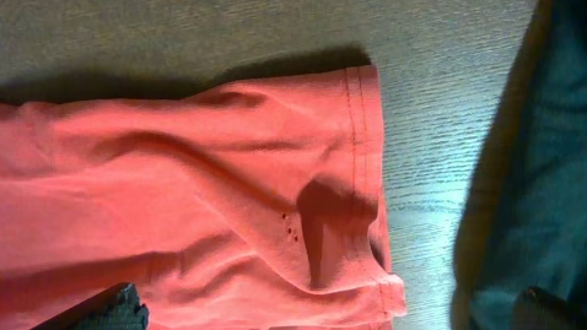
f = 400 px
The surface at (402,103) is less than 16 cm from camera, true? Write 1 for yes and 0 for no. 0
Depth estimate for the surface at (328,254), please. Report lengths in cm. 20.8 cm.
distance from camera to the surface at (410,141) (cm)? 21.1 cm.
Not the pixel distance, the real one: how far is the surface at (333,205) from the surface at (463,125) (cm)? 8.2 cm.
So how far away from us is the surface at (129,90) in this picture (cm)? 20.4 cm.
The surface at (129,90) and the surface at (328,254): distance (cm)? 13.0 cm.
Tell me how far into the scene the surface at (100,17) sits, measured from the camera. Report lengths in cm. 18.9 cm.
What's the depth to the surface at (463,125) (cm)? 20.5 cm.
